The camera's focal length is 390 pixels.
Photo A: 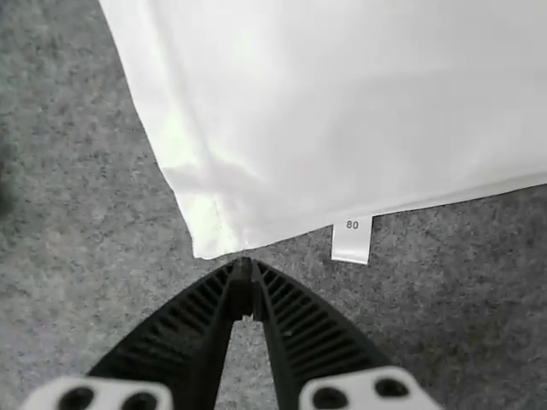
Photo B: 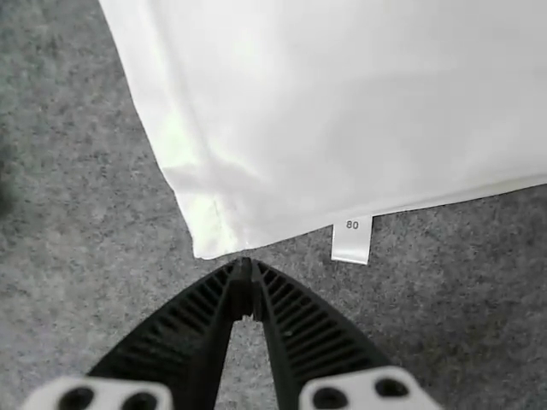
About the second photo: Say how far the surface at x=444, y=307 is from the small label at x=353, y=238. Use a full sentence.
The segment joining the surface at x=444, y=307 and the small label at x=353, y=238 has a length of 51 mm.
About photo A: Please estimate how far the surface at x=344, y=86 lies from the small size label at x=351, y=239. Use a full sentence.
Going straight from the surface at x=344, y=86 to the small size label at x=351, y=239 covers 60 mm.
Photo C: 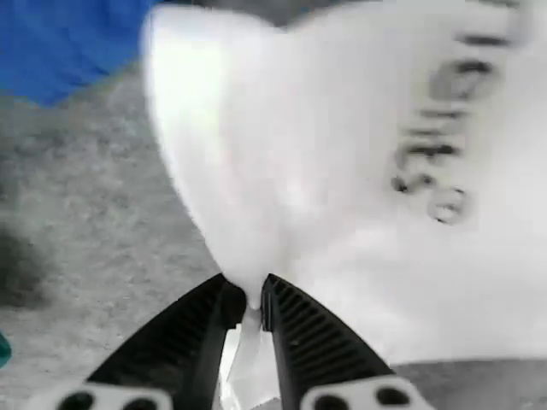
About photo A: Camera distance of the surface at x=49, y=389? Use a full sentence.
Along the camera's viewing axis, the surface at x=49, y=389 is 72 mm out.
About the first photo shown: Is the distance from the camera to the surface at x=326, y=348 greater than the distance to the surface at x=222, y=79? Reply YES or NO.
NO
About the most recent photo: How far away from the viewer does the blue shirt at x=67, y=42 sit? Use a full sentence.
The range from the camera to the blue shirt at x=67, y=42 is 79 mm.
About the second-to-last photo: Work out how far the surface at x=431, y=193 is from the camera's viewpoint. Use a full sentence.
The range from the camera to the surface at x=431, y=193 is 149 mm.
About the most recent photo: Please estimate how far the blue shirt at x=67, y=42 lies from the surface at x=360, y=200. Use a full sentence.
The distance from the blue shirt at x=67, y=42 to the surface at x=360, y=200 is 87 mm.
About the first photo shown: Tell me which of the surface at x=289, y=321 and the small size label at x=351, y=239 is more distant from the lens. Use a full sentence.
When the surface at x=289, y=321 and the small size label at x=351, y=239 are compared by camera distance, the farther is the small size label at x=351, y=239.
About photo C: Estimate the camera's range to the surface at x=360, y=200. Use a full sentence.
The scene depth at the surface at x=360, y=200 is 120 mm.
